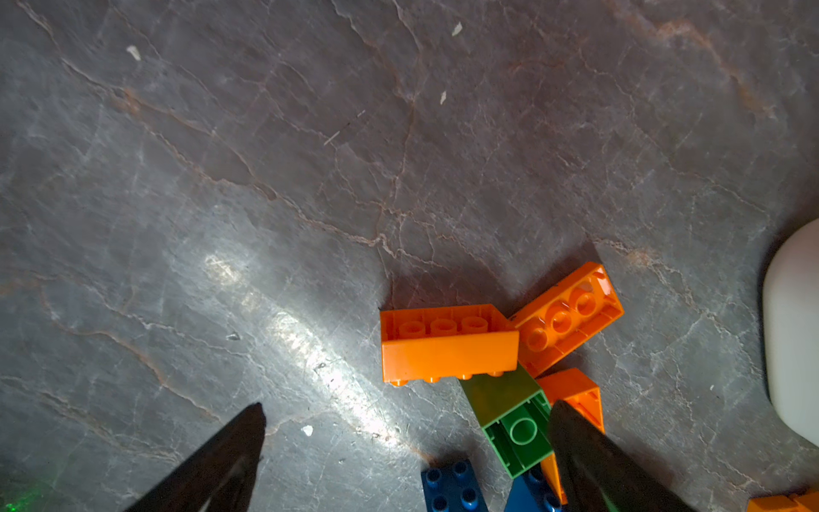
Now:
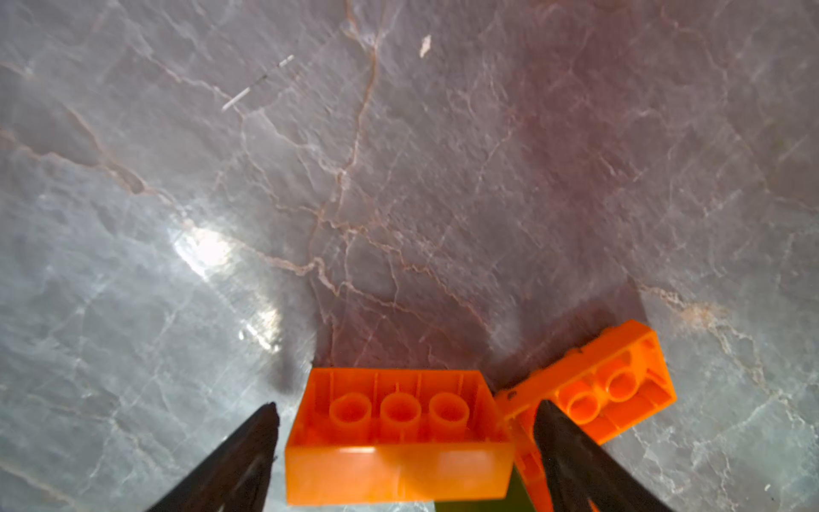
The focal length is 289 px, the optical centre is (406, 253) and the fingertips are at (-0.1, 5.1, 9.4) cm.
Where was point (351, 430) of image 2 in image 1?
[415, 335]
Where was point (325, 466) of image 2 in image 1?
[405, 351]
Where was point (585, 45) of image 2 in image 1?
[540, 88]
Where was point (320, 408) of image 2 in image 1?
[392, 329]
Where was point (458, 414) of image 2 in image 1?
[481, 324]
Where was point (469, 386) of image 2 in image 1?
[486, 312]
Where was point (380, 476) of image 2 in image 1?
[435, 357]
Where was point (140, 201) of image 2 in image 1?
[273, 205]
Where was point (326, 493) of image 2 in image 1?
[405, 371]
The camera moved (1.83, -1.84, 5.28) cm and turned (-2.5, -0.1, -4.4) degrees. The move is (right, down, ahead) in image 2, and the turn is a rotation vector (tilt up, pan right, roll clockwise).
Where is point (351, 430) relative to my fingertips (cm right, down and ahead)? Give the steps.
In image 1: (415, 335)
Lens distortion: small
Corrected for the turn = (415, 335) rotated by (2.5, 0.1, 4.4) degrees = (410, 322)
Disparity in y = 322 - 430 = -108 px
Pixels from centre = 322 - 253 = 69 px
Depth = (focal length * move down - pixels from centre * move ahead) / disparity = (289 * (-1.84) - 69 * 5.28) / (-108) = (-531.76 - 364.32) / (-108) = -896.08 / (-108) = 8.3 cm
Right of the camera ~ -1.6 cm
Down from the camera ~ 4.7 cm
From the fingertips = (right, down, depth) - fingertips = (-1.6, 4.7, 8.3) - (-0.1, 5.1, 9.4) = (-1.5, -0.4, -1.1) cm
If I closed now, would that point be between the fingertips? yes
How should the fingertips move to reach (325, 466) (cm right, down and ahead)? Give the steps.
In image 1: (405, 351)
Lens distortion: small
Corrected for the turn = (405, 351) rotated by (2.5, 0.1, 4.4) degrees = (399, 337)
Disparity in y = 337 - 466 = -129 px
Pixels from centre = 337 - 253 = 84 px
Depth = (focal length * move down - pixels from centre * move ahead) / disparity = (289 * (-1.84) - 84 * 5.28) / (-129) = (-531.76 - 443.52) / (-129) = -975.28 / (-129) = 7.6 cm
Right of the camera ~ -2.1 cm
Down from the camera ~ 5.2 cm
From the fingertips = (right, down, depth) - fingertips = (-2.1, 5.2, 7.6) - (-0.1, 5.1, 9.4) = (-2.0, 0.1, -1.8) cm
If I closed now, would that point be between the fingertips? maybe
